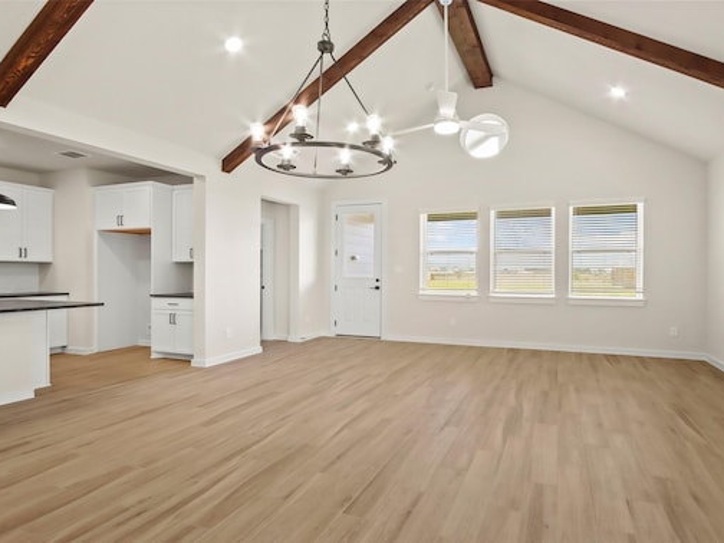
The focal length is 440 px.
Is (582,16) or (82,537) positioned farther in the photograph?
(582,16)

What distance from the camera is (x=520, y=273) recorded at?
6.63m

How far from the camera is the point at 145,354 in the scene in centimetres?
672

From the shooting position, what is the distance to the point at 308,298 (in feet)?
25.2

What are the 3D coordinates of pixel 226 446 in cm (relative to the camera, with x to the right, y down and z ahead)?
(-91, 119, 310)

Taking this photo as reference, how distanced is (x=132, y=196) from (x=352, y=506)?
5937 millimetres

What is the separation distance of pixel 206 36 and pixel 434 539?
4.29m

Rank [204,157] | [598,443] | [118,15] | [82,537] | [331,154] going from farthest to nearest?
[331,154]
[204,157]
[118,15]
[598,443]
[82,537]

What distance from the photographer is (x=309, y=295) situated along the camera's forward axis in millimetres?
7735

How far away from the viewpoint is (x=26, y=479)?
271 cm

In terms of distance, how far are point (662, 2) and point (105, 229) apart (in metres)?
7.27

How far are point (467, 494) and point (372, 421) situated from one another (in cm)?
128

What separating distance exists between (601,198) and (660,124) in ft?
4.04

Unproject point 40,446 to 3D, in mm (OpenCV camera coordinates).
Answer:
(-2185, 1197, 3225)

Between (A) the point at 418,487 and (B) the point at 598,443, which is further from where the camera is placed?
(B) the point at 598,443

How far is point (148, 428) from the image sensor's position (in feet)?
11.4

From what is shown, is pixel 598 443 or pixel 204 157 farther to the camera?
pixel 204 157

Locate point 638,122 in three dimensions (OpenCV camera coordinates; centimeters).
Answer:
(361, -194, 547)

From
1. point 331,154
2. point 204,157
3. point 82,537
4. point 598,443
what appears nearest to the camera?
point 82,537

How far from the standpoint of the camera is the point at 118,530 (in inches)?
83.4

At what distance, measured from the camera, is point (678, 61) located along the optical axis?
3675 mm

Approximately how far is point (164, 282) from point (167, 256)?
387 mm

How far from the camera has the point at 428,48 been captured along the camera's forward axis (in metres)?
5.75
